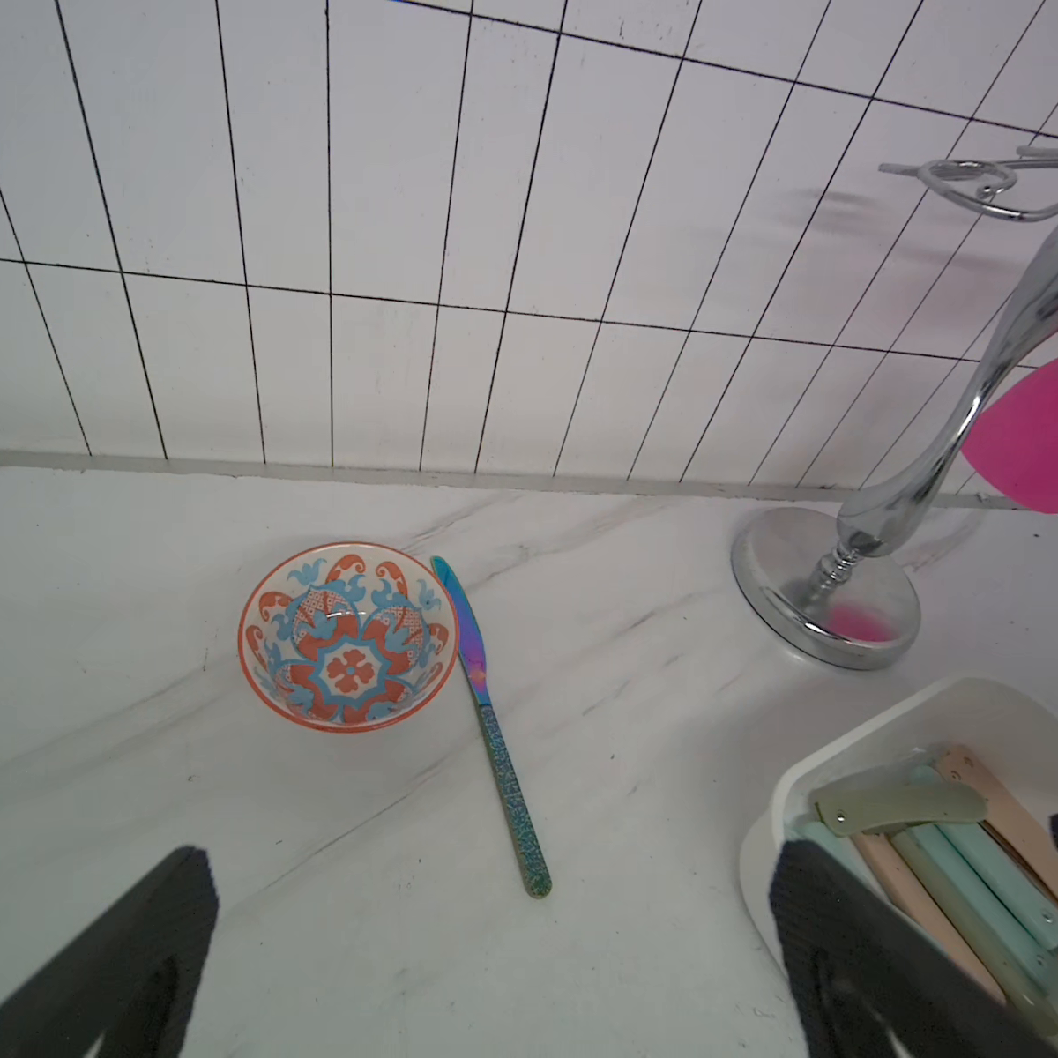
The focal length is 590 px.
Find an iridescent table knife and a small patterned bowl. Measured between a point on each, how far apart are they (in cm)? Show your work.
Iridescent table knife: at (525, 839), depth ≈ 32.2 cm
Small patterned bowl: at (348, 622), depth ≈ 38.5 cm
Offset across the image ≈ 14.8 cm
Depth offset = 38.5 - 32.2 = 6.3 cm
Distance = sqrt(offset across the image^2 + depth offset^2) = sqrt(14.8^2 + 6.3^2) = 16.1 cm
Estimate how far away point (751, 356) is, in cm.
51.2
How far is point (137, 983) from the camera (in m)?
0.075
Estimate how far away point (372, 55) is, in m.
0.337
